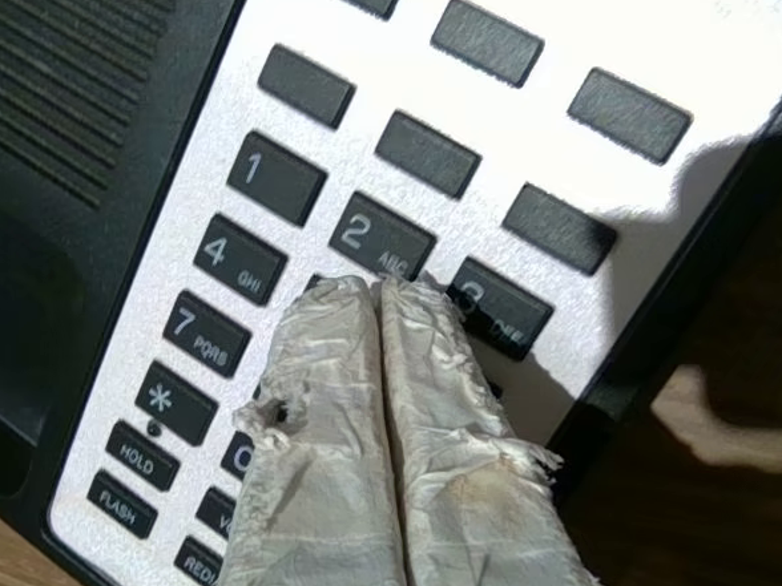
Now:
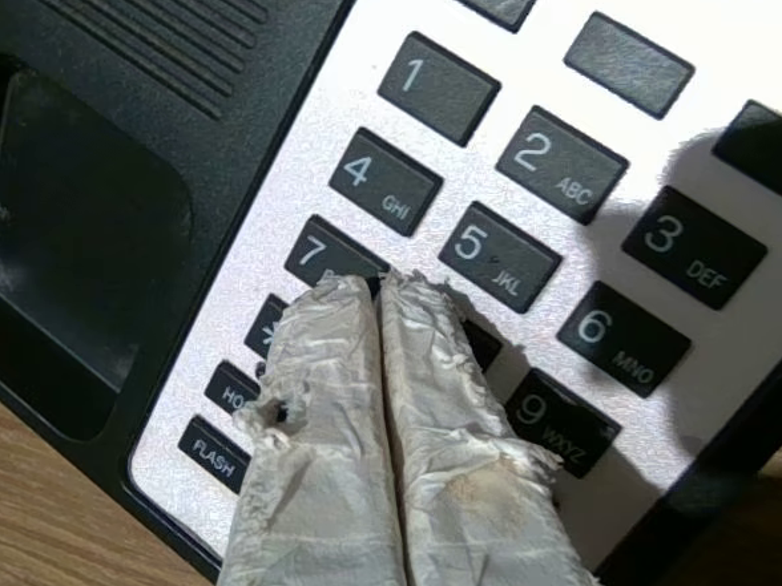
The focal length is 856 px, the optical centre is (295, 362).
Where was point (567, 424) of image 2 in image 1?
hidden
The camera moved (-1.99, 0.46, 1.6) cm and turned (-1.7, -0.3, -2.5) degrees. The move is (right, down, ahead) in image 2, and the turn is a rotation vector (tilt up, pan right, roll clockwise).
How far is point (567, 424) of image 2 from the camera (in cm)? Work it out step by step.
Same point in image 1: hidden, so can't triangulate
Depth by eye ≈ 11.5 cm
